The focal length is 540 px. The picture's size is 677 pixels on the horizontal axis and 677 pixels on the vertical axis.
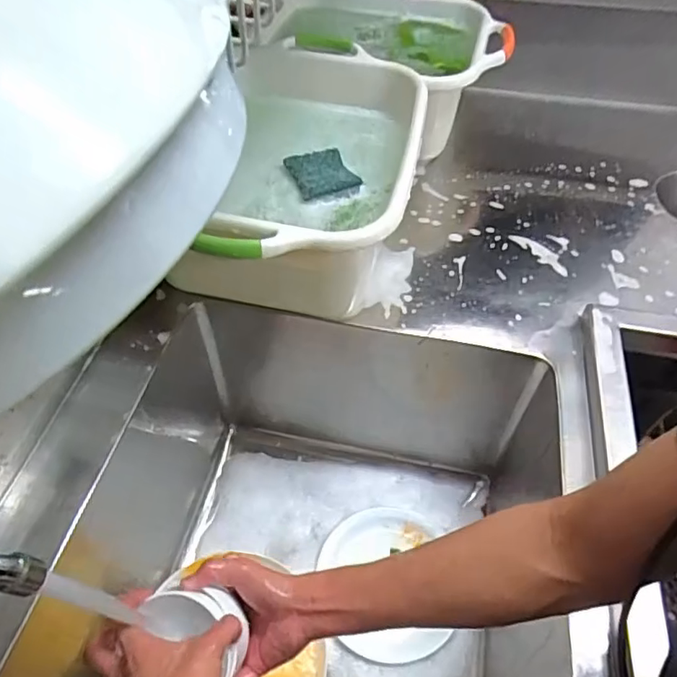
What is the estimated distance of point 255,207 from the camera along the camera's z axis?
2.473 feet

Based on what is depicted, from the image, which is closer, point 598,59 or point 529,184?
point 529,184

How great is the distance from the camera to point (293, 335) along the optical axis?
2.687 feet

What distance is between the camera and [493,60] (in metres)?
0.870

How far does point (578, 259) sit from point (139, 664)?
0.779 metres

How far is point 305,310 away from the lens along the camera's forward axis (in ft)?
2.549

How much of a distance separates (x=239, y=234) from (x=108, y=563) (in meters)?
0.585

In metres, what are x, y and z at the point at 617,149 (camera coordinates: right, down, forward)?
(0.615, -0.416, 1.199)

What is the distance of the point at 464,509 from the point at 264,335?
0.475 metres

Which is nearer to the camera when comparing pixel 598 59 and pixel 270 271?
pixel 270 271

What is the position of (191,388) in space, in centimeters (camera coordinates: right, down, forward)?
(-28.9, 9.9, 107.1)

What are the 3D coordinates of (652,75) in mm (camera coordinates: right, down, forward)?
(628, -527, 1090)

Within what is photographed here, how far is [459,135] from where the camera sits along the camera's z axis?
1.107 meters

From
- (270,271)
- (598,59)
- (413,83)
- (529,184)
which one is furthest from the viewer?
(598,59)

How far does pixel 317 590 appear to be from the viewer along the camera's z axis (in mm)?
502

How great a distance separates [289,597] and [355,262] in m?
0.423

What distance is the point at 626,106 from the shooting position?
113.7 cm

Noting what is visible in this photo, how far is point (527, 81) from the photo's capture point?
3.571ft

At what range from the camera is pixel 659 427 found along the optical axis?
1211 mm

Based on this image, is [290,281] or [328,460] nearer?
[290,281]

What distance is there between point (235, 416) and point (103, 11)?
71.0cm

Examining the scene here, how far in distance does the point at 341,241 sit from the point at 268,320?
0.245m

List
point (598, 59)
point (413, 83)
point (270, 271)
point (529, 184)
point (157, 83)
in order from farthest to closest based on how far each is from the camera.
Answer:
1. point (598, 59)
2. point (529, 184)
3. point (413, 83)
4. point (270, 271)
5. point (157, 83)
